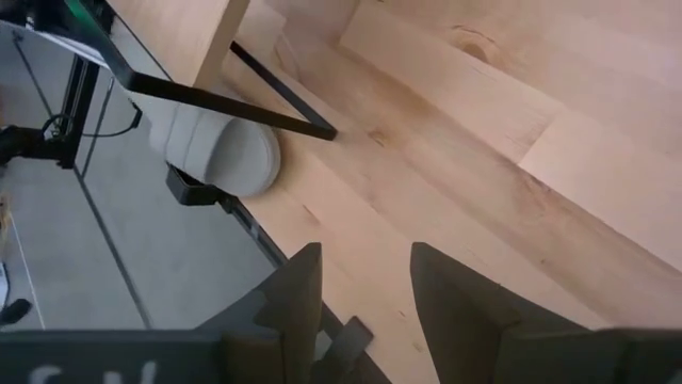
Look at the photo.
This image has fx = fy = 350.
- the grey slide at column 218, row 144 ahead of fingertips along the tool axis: 222 mm
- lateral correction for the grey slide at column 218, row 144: Left
